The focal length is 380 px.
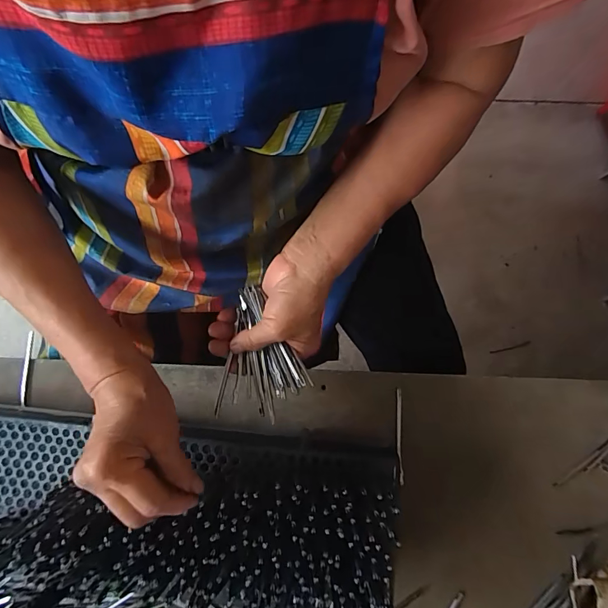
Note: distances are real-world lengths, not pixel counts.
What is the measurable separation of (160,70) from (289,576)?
1.190 ft

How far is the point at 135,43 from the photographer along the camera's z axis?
16.2 cm

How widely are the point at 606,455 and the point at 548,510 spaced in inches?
3.54

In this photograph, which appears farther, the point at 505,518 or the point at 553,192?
the point at 553,192

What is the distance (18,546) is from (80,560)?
53 mm

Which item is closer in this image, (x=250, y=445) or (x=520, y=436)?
(x=250, y=445)

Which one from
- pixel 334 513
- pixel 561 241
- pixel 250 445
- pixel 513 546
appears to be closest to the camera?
pixel 334 513

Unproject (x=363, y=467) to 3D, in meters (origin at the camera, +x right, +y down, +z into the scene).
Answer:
(0.056, 0.157, 0.367)

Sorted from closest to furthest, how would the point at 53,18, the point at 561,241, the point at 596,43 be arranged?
the point at 53,18 < the point at 596,43 < the point at 561,241

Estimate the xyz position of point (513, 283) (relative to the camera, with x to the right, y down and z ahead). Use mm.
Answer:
(536, -52, 1003)

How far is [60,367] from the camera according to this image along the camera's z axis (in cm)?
45.9

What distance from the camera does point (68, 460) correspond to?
36.7cm

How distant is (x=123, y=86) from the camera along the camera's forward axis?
0.177 metres

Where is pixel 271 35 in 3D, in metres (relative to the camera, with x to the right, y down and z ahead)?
(-0.015, -0.123, 0.173)

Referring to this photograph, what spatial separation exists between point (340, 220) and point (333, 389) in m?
0.216

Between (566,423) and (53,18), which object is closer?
(53,18)

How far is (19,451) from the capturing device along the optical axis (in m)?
0.369

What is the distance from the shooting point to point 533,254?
99.7 centimetres

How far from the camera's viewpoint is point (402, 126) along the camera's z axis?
32.0 cm

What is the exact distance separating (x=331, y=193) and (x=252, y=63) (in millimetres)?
178

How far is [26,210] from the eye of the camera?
0.991ft

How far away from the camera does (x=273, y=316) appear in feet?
1.080

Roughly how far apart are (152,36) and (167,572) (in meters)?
0.373
